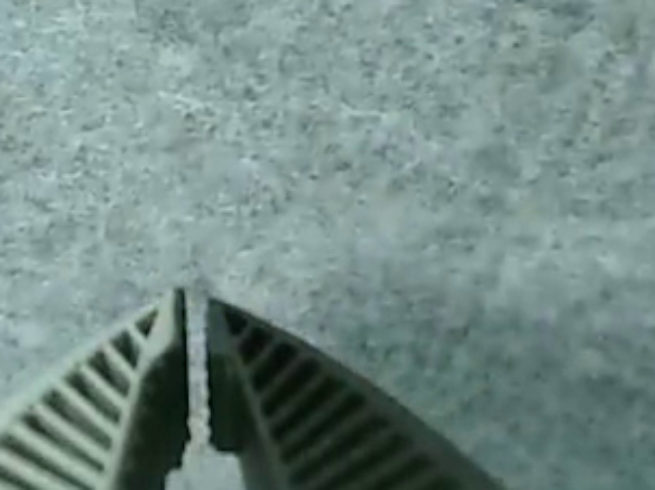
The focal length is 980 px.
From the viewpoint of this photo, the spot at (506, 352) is 6 inches away.
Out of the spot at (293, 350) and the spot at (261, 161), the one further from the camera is the spot at (261, 161).
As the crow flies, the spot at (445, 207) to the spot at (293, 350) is 2 inches.
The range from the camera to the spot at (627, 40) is 6 inches.
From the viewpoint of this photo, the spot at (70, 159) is 7 inches away.
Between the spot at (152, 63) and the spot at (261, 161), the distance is 1 inch.
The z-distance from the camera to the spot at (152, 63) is 7 inches.
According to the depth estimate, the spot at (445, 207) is 6 inches from the camera.
